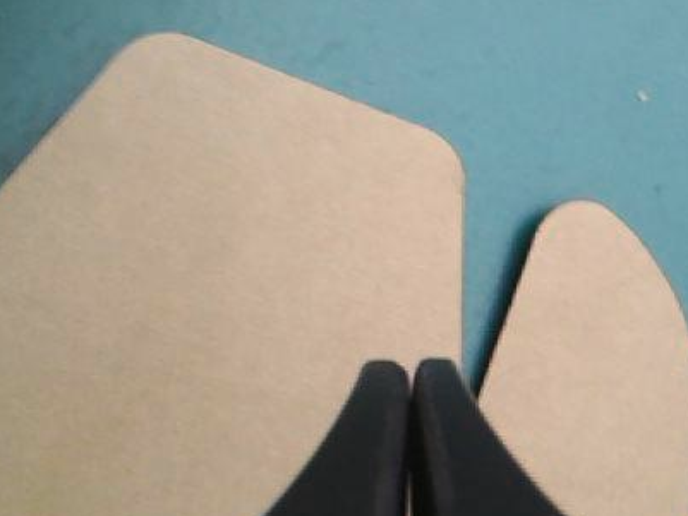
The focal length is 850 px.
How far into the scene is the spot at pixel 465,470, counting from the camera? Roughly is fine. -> Approximately 0.09 meters.
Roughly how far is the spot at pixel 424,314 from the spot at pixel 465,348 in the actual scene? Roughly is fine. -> Approximately 0.02 meters.
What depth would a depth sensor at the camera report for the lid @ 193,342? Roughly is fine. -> Approximately 0.29 meters.
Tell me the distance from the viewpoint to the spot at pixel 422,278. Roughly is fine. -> Approximately 0.31 meters.
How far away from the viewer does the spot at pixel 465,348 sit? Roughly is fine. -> Approximately 0.31 meters.
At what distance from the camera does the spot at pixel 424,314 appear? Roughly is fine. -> Approximately 0.31 meters.
